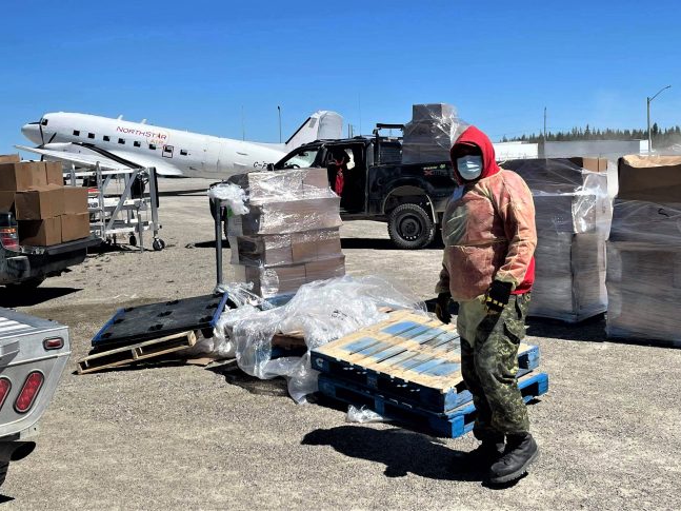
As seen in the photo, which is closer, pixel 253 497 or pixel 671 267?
pixel 253 497

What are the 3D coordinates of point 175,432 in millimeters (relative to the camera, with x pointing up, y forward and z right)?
(-1204, 4626, -1125)

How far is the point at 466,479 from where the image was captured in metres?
3.80

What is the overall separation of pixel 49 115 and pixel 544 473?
1129 inches

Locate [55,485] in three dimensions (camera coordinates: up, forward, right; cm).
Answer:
(-132, 391, -165)

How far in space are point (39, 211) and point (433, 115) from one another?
6.54 metres

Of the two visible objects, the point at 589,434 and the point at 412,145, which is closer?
the point at 589,434

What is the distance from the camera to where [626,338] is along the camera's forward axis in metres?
6.39

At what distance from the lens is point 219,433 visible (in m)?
4.58

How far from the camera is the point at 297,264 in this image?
7510 mm

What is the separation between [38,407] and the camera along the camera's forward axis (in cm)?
324

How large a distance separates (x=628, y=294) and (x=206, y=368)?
391cm

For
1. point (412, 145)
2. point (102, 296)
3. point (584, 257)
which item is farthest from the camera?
point (412, 145)

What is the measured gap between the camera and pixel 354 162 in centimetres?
1343

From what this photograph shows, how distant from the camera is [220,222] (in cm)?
751

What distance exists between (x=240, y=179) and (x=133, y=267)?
17.3ft

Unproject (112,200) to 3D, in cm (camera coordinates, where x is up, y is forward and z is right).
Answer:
(113, 1402, -472)

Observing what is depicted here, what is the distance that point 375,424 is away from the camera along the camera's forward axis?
467 cm

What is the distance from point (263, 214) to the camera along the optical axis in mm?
7228

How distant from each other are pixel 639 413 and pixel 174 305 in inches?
171

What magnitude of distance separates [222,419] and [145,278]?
20.8 ft

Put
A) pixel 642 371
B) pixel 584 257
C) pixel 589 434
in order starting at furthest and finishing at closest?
1. pixel 584 257
2. pixel 642 371
3. pixel 589 434

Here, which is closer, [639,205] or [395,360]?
[395,360]
